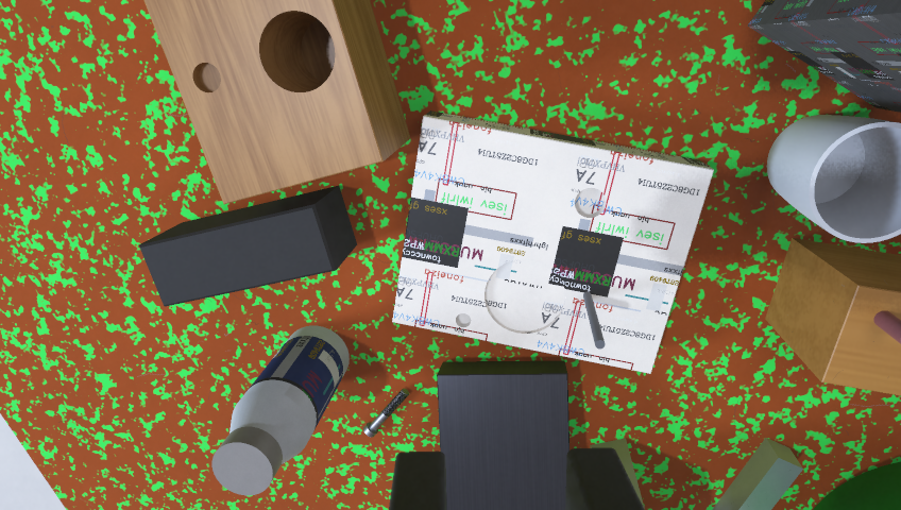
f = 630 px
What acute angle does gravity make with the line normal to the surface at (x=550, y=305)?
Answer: approximately 0°
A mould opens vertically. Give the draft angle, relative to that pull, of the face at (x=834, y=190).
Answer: approximately 89°
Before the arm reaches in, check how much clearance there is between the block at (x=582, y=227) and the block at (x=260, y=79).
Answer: approximately 0.9 centimetres
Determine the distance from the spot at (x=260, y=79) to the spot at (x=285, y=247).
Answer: approximately 9.2 centimetres
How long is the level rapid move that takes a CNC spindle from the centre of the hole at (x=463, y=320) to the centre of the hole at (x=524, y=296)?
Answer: approximately 3.8 centimetres
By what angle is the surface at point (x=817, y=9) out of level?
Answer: approximately 90°
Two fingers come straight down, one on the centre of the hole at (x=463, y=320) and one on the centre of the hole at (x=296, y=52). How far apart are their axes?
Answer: approximately 16.2 centimetres
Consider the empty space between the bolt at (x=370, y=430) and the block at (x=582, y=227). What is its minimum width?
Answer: approximately 5.7 centimetres
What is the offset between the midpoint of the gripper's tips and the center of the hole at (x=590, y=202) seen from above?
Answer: approximately 3.9 centimetres
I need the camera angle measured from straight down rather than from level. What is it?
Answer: approximately 19°
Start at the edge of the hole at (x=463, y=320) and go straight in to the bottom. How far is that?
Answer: approximately 0.5 centimetres
